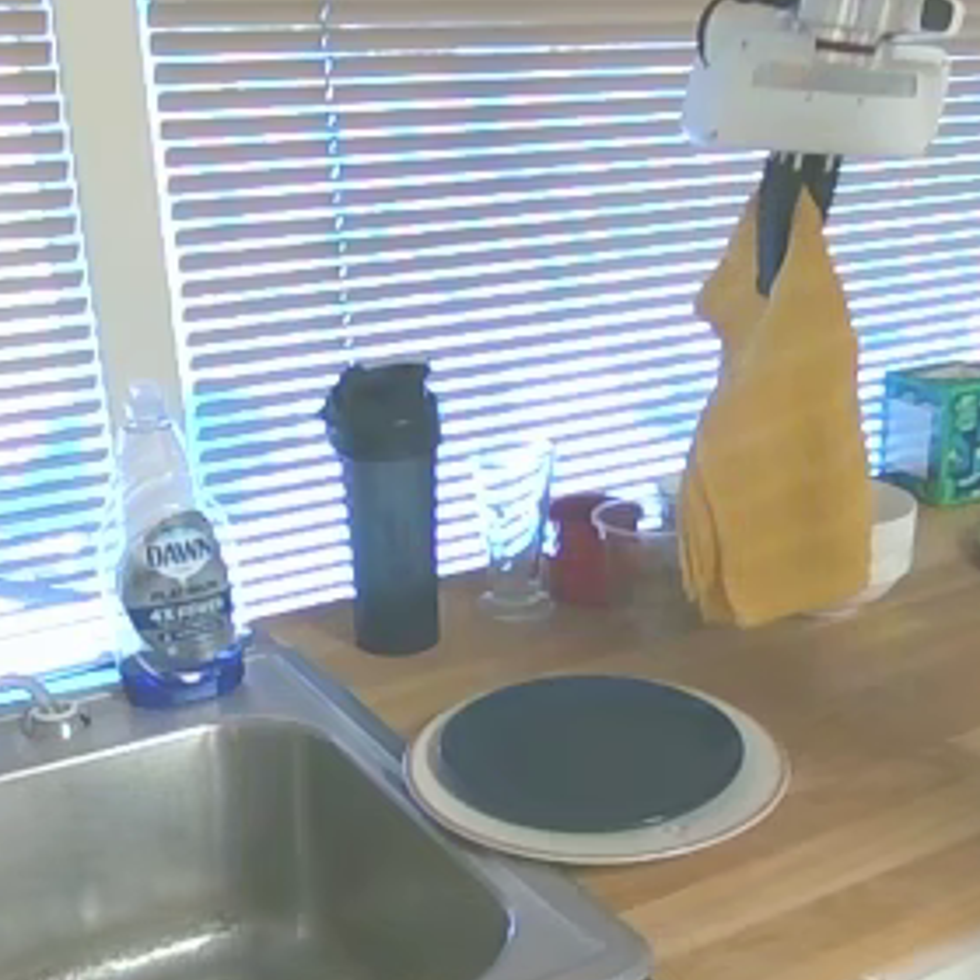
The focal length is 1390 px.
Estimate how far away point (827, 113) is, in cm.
93.5
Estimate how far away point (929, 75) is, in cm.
95.3
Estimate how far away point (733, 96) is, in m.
0.897
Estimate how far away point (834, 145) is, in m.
0.950
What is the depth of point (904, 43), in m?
0.922
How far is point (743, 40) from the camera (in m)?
0.882
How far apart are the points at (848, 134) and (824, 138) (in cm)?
2.1
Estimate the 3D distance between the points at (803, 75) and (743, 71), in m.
0.050
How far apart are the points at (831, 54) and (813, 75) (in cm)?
1.8
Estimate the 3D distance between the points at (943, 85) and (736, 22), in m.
0.173
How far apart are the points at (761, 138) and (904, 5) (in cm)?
11.7
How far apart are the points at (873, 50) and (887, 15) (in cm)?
2.8
